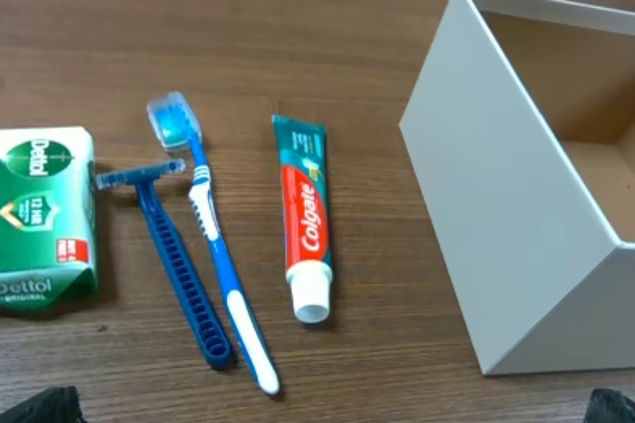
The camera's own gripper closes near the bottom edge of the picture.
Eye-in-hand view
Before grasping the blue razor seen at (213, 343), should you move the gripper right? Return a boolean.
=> false
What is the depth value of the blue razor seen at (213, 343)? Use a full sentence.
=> In camera coordinates, the blue razor seen at (213, 343) has a depth of 8.8 inches.
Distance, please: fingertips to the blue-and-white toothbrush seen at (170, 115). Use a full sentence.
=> The blue-and-white toothbrush seen at (170, 115) is located 9.9 inches from the end effector's fingertips.
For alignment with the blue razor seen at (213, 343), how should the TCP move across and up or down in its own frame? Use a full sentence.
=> It's 2.0 inches to the left and 2.7 inches down in the gripper's frame.
